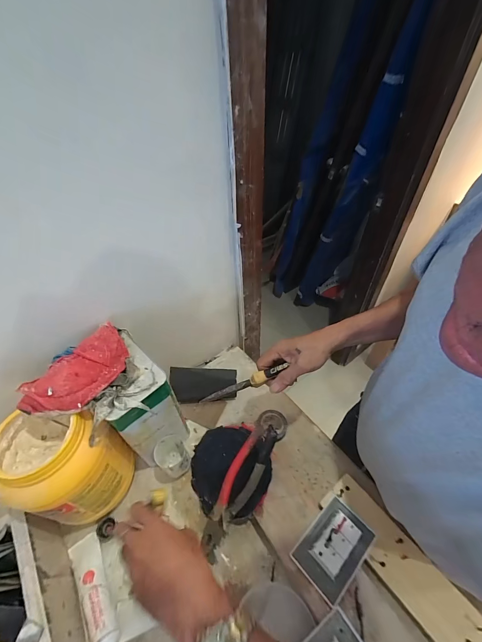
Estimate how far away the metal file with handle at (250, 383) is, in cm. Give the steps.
Edge pixels: (203, 402), (285, 362)
Real size: about 16.0 cm
Size in pixels = sqrt((285 - 203)^2 + (402 - 362)^2) = 91 px
Focal length: about 280 px
Distance = focal length * real size / size in pixels = 280 * 16.0 / 91 = 49.2 cm
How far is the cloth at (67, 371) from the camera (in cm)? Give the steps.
Edge pixels: (18, 410), (120, 334)
Real size: about 19.6 cm
Size in pixels = sqrt((120 - 18)^2 + (410 - 334)^2) = 127 px
Distance = focal length * real size / size in pixels = 280 * 19.6 / 127 = 43.2 cm
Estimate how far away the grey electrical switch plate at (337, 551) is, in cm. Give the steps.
Edge pixels: (358, 517), (310, 583)
Real size: about 12.2 cm
Size in pixels = sqrt((358 - 310)^2 + (583 - 517)^2) = 82 px
Distance = focal length * real size / size in pixels = 280 * 12.2 / 82 = 41.7 cm
